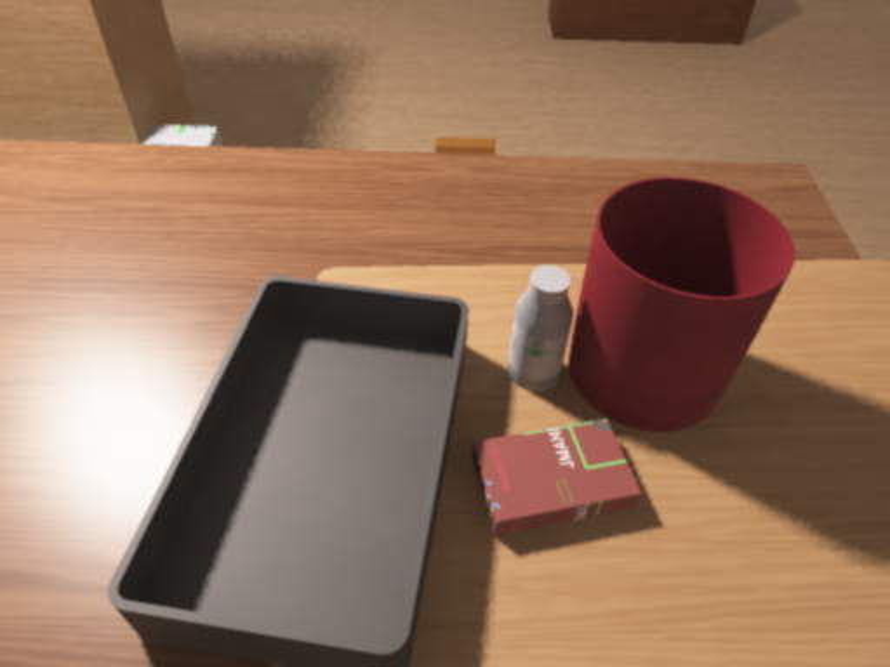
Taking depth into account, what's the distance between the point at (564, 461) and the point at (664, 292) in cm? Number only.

14.7

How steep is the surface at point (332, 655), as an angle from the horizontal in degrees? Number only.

90

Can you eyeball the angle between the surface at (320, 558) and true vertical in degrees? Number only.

90

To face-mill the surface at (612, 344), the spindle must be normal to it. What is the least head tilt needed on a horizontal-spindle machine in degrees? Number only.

1

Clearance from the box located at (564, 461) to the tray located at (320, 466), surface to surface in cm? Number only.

1.8

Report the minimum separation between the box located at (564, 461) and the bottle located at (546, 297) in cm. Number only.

5.1

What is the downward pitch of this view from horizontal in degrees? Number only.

47

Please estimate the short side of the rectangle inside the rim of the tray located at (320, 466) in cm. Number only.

17.0

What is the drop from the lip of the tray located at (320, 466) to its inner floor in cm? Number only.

4.7

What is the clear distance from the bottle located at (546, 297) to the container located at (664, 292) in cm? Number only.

0.5

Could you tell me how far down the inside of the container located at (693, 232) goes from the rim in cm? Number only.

14.8

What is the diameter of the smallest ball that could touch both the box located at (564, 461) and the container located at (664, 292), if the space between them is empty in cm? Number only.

1.6

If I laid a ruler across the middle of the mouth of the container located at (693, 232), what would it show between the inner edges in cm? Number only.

13.3

